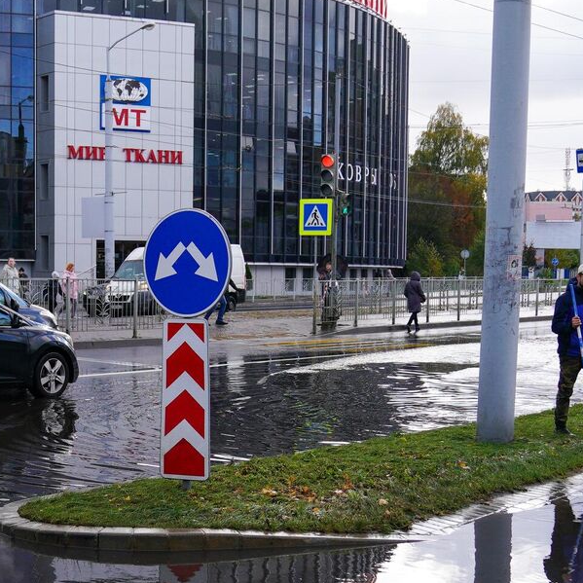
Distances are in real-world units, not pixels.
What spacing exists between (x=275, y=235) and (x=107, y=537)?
2499 inches

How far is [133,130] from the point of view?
58060mm

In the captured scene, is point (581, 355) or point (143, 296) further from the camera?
point (143, 296)

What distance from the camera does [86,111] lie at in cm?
6266

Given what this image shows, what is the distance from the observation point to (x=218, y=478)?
9.57m

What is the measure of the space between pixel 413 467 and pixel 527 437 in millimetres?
2553

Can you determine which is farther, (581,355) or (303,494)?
(581,355)

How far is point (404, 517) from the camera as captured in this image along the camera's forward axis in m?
8.84

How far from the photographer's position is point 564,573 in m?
7.47

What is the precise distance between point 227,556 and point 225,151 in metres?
62.5

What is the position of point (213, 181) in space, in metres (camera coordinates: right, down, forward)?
(-4.05, -5.76, 69.15)

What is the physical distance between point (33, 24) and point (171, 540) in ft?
191

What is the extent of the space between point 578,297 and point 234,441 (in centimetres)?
377

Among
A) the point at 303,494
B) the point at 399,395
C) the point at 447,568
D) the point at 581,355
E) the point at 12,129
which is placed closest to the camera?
the point at 447,568

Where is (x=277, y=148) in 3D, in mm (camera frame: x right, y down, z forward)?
(-700, -7871, 72240)

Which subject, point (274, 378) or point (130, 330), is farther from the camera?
point (130, 330)

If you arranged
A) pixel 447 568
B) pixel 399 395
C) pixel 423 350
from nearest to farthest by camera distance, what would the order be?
pixel 447 568 → pixel 399 395 → pixel 423 350

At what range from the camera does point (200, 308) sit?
8831 mm

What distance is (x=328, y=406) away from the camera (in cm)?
1608

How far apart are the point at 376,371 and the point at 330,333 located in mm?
12347

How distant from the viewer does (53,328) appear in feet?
56.7

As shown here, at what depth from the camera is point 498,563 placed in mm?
7769

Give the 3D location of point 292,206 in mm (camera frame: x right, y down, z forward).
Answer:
(93, -4677, 72308)
